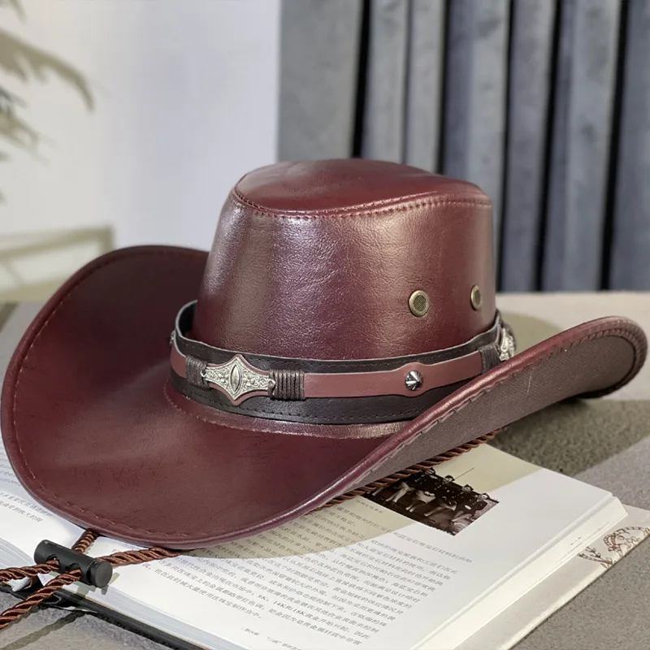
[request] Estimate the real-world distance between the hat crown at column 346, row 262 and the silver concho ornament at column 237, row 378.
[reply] The silver concho ornament at column 237, row 378 lies at a distance from the hat crown at column 346, row 262 of about 0.092m.
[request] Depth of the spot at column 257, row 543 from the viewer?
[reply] Seen from the camera, the spot at column 257, row 543 lies at a depth of 0.771m.
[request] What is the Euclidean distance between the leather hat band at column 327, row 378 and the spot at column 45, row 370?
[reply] distance from the leather hat band at column 327, row 378 to the spot at column 45, row 370 is roughly 0.188m
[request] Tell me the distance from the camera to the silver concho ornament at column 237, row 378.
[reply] Relative to the camera, the silver concho ornament at column 237, row 378 sits at a depth of 0.824m.
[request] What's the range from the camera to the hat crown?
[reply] Looking through the camera, the hat crown is about 0.810m away.
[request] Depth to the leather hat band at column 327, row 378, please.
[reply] Relative to the camera, the leather hat band at column 327, row 378 sits at a depth of 0.809m.
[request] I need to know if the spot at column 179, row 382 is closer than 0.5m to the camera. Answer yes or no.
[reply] No
